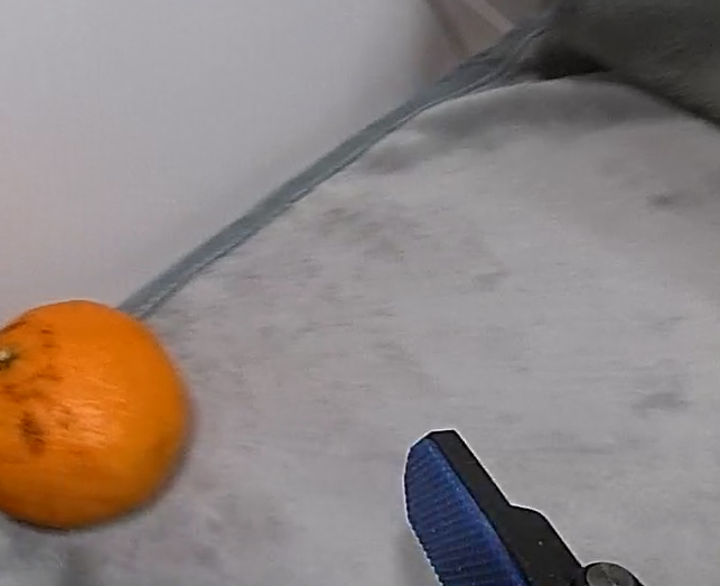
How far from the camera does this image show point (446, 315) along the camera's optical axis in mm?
218

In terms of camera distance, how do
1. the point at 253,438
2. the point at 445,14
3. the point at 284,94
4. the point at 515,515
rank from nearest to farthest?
1. the point at 515,515
2. the point at 253,438
3. the point at 284,94
4. the point at 445,14

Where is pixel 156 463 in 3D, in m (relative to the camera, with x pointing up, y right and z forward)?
(-0.048, -0.055, 0.184)

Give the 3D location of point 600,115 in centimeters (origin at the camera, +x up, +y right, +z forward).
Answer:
(6.6, 9.9, 25.7)

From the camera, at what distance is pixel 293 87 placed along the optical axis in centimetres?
25.5

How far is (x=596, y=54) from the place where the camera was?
25.0 centimetres

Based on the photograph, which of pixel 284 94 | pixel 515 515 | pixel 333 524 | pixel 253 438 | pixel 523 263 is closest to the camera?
pixel 515 515

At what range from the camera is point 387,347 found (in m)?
0.215

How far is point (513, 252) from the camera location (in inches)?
8.99

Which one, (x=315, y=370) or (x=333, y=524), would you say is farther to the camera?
(x=315, y=370)

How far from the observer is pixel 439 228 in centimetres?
24.1

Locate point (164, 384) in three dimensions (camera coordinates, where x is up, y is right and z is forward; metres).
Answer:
(-0.027, -0.055, 0.190)

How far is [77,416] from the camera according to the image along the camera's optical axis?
16.6cm

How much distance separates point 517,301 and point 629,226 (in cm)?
5.1

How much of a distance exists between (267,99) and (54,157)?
3.26 inches

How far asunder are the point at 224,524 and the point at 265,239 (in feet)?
0.360

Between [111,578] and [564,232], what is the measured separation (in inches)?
7.08

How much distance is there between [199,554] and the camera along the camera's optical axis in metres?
0.180

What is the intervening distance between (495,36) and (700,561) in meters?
0.223

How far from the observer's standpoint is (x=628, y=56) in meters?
0.244

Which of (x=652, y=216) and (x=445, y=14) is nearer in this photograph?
(x=652, y=216)

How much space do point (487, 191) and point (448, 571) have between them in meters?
0.167
